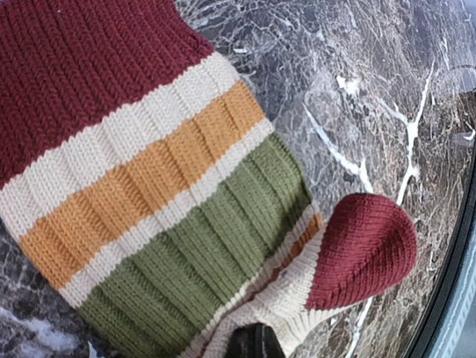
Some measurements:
* **Hand cam up/down from the gripper's centerline for the dark red ribbed cuff located at (x=83, y=43):** Up.
* **the dark red ribbed cuff located at (x=83, y=43) along-axis offset from fingertips:** 0.5 inches.
* **L/R of the dark red ribbed cuff located at (x=83, y=43) w.r.t. gripper:** Left.
